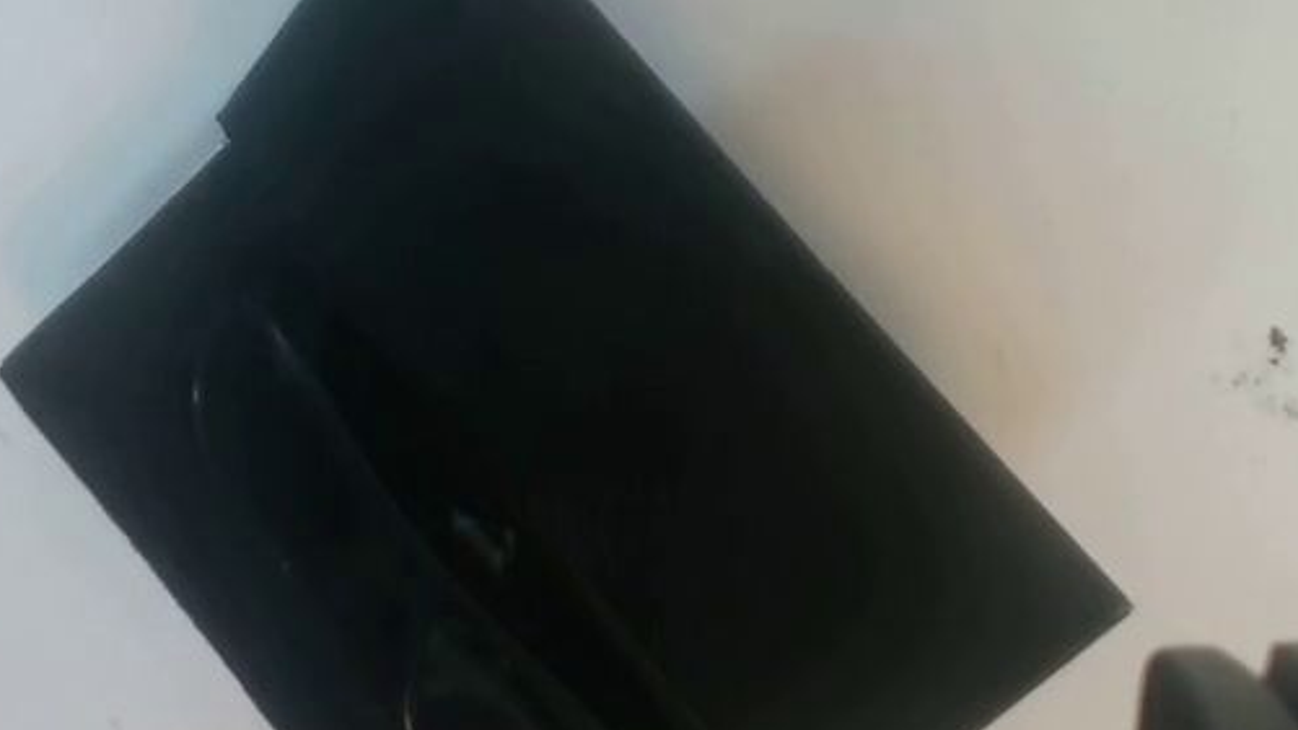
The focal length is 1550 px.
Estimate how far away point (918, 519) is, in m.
0.246
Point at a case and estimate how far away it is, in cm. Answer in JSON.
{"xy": [695, 428], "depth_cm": 25.9}
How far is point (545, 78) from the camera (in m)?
0.262
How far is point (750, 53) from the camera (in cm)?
31.1
